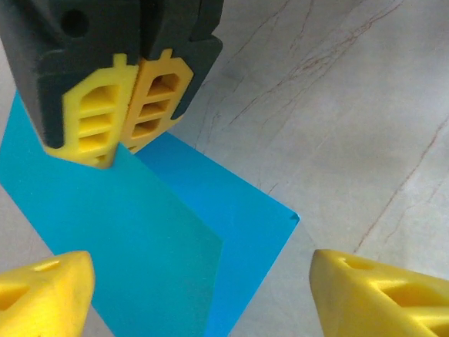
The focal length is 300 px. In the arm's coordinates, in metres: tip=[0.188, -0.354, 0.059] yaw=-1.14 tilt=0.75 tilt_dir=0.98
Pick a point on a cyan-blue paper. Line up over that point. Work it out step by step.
Cyan-blue paper: at (155, 220)
Spot straight below the gripper: (240, 250)
Error right in the picture ≈ -0.020 m
Error up in the picture ≈ 0.014 m
Picture right, in the arm's axes = (cos(yaw), sin(yaw)) = (cos(-1.14), sin(-1.14)) = (0.418, -0.909)
Picture up, in the arm's axes = (-sin(yaw), cos(yaw)) = (0.909, 0.418)
Move = error right · picture right + error up · picture up = -0.020 · (0.418, -0.909) + 0.014 · (0.909, 0.418) = (0.004, 0.024) m
Goal = tip + move = (0.188, -0.354) + (0.004, 0.024) = (0.192, -0.330) m
Length of the move = √(0.004² + 0.024²) = 0.024 m
Lined up before the move (within 0.02 m)? 0.024 ≥ 0.02, so no
